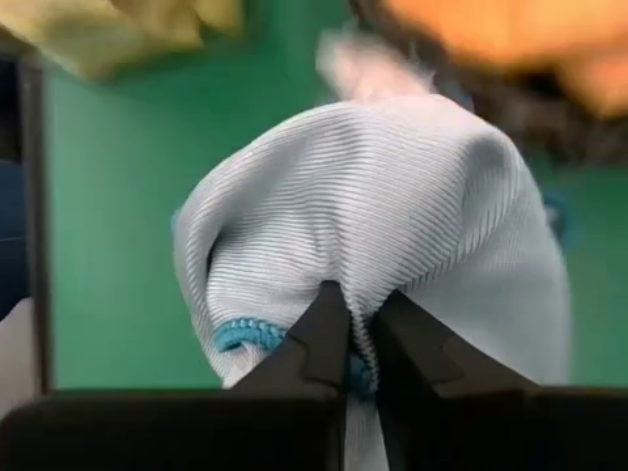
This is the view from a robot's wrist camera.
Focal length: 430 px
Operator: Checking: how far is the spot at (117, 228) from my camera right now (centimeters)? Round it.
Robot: About 27 cm.
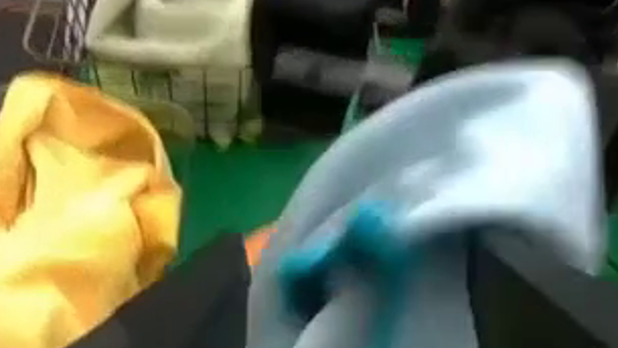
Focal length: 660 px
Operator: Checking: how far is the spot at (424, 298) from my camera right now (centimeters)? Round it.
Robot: About 12 cm.
